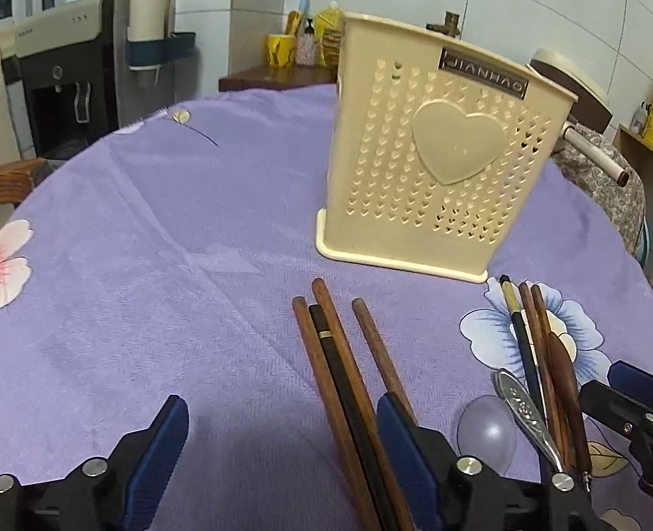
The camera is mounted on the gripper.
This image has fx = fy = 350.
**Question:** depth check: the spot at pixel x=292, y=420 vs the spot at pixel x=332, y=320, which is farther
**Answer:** spot at pixel x=332, y=320

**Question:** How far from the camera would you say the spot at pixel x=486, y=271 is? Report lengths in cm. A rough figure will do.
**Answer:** 25

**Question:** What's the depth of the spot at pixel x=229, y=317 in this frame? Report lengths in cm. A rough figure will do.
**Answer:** 18

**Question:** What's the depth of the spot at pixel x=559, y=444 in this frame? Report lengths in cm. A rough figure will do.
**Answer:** 14

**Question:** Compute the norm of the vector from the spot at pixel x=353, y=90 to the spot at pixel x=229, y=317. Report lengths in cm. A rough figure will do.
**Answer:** 14

